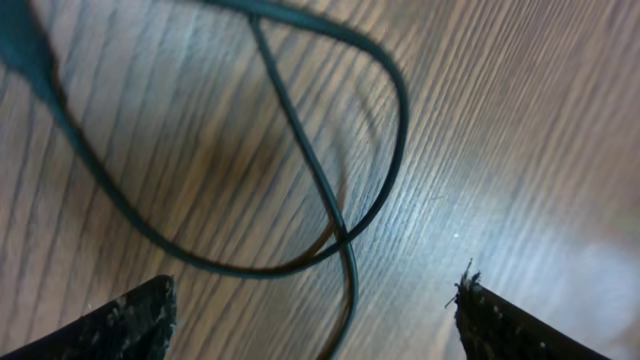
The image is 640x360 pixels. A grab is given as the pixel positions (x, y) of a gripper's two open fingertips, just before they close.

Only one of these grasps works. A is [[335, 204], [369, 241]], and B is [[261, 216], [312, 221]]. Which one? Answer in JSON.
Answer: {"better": "A", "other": "misses"}

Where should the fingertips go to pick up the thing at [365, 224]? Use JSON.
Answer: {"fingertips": [[295, 231], [404, 228]]}

